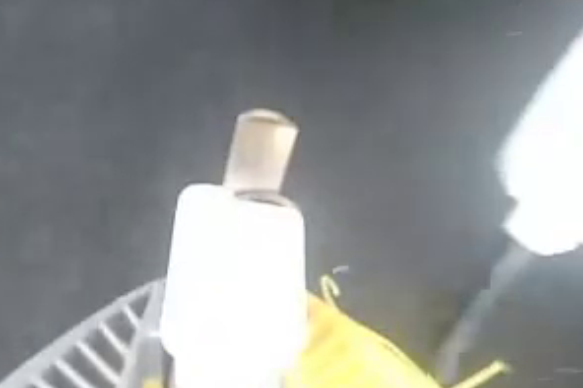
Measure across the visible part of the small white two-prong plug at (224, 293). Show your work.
Real size ≈ 1.8 cm
Endpoints: (164, 290), (305, 297)
Size in pixels = √((305 - 164)² + (297 - 290)²) = 141 px
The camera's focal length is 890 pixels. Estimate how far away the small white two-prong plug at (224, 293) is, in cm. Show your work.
Distance from the camera = focal length × real size / size in pixels = 890 × 1.8 / 141 = 11.4 cm
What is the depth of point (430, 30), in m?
0.17
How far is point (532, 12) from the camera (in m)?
0.17
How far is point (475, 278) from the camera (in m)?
0.18
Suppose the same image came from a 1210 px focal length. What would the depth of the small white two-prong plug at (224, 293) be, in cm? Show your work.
Distance from the camera = focal length × real size / size in pixels = 1210 × 1.8 / 141 = 15.4 cm
